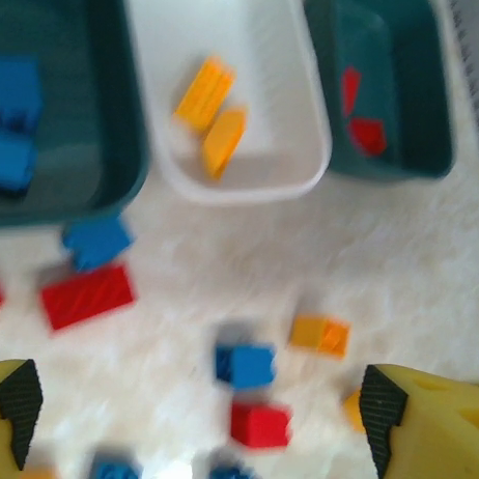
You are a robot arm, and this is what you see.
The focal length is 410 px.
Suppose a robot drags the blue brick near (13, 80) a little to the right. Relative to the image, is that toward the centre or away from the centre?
toward the centre
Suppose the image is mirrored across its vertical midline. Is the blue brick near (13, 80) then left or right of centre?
right
